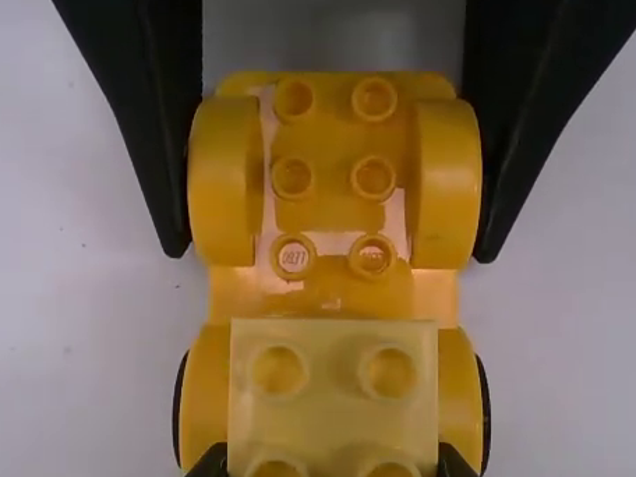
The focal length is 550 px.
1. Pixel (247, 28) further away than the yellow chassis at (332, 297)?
yes
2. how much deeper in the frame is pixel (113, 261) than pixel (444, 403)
My estimate is 3.7 cm.
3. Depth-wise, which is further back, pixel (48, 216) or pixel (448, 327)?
That's pixel (48, 216).
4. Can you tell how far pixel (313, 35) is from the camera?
Its depth is about 14.1 cm.
